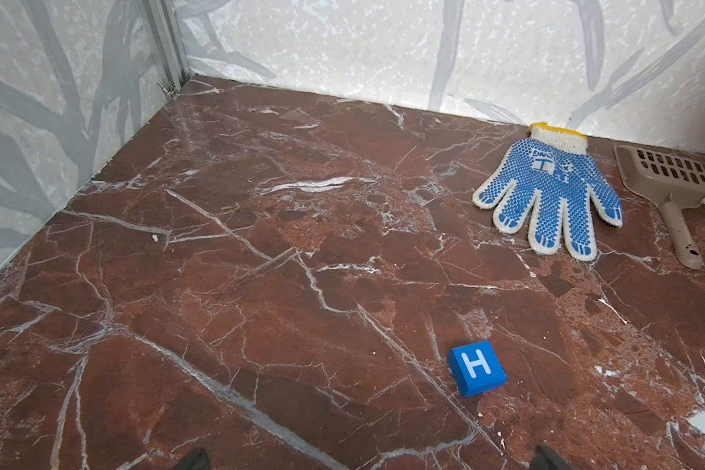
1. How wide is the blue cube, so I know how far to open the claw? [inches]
1.3 inches
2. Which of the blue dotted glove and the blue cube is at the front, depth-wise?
The blue cube
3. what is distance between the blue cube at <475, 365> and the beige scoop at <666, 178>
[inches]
13.4 inches
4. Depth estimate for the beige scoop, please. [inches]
15.6 inches
